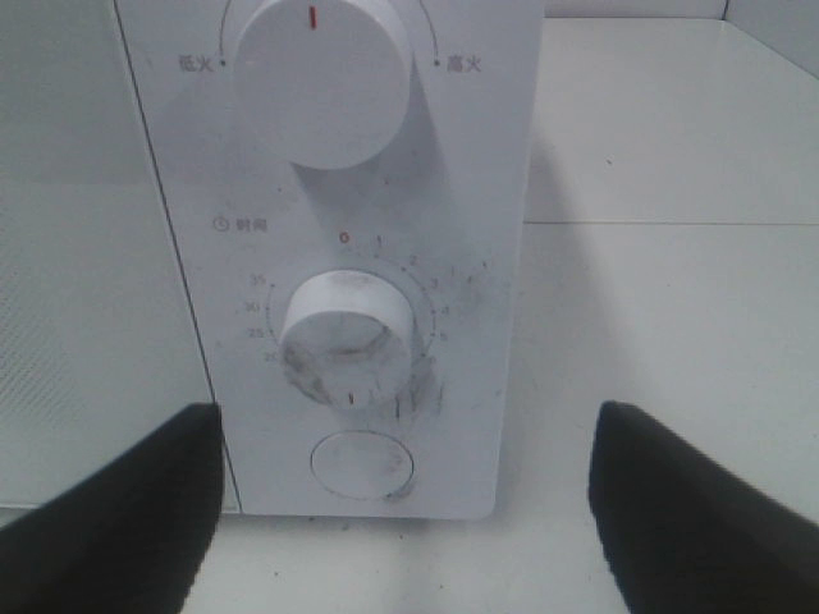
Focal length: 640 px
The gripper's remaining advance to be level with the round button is 8.2 centimeters.
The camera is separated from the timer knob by 16.9 centimeters.
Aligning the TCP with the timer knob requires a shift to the left.
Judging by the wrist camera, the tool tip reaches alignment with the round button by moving down.
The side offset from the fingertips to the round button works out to 1.4 centimeters to the left.
